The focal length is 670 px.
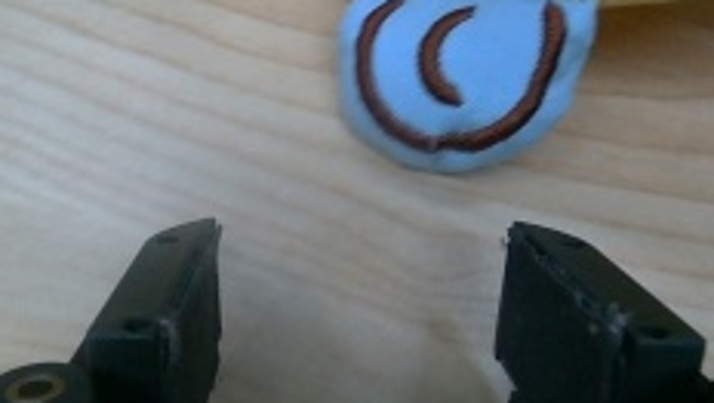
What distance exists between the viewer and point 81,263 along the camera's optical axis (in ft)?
0.377

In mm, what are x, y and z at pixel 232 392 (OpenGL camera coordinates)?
(-21, -32, -108)

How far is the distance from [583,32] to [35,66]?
104mm

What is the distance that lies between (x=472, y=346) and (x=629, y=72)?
2.89 inches

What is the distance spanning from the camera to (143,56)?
0.451 feet

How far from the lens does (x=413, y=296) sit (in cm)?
12.0

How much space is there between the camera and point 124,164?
125 mm

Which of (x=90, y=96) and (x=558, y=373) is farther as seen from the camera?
(x=90, y=96)

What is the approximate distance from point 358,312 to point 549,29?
5.7cm

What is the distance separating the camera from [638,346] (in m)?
0.070

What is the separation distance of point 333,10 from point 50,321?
0.288 ft

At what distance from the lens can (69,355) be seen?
0.107 m

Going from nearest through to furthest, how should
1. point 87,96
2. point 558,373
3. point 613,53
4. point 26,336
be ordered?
1. point 558,373
2. point 26,336
3. point 87,96
4. point 613,53

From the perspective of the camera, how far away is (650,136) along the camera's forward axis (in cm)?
14.3

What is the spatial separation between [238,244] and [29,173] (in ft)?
0.139

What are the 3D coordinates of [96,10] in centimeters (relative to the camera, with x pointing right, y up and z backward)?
(-5.6, 4.1, -14.2)

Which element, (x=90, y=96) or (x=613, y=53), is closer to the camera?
(x=90, y=96)

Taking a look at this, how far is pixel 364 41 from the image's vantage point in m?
0.124

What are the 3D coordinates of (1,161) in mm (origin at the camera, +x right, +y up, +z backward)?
(-68, 8, -122)

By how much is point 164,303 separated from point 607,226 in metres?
0.092

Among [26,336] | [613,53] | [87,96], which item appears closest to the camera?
[26,336]

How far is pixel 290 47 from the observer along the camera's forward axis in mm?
143

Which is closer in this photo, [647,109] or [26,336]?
[26,336]
